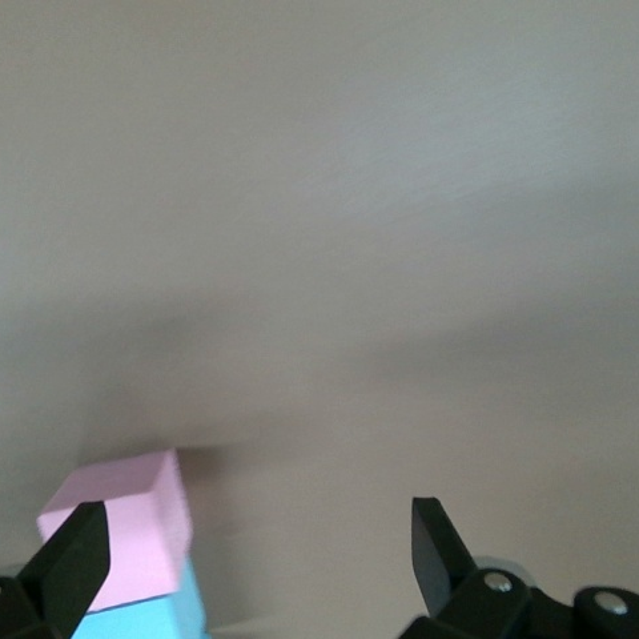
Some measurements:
How far left or right should I steer the arm to line up with the pink block at (141, 491)? Report lengths in cm. left: 6.8
Tell me whether the light blue block at (175, 615) sits left of the fingers. Write 1 for yes and 0 for no. 1
Measure how far the light blue block at (175, 615) sits above or below the gripper's centerline in the wrist view. Report lengths in cm. down: 11.6
Given the gripper's current pointing direction, how far ahead of the fingertips is the pink block at (141, 491)? Report lengths in cm. Leave out the unit. 10.0
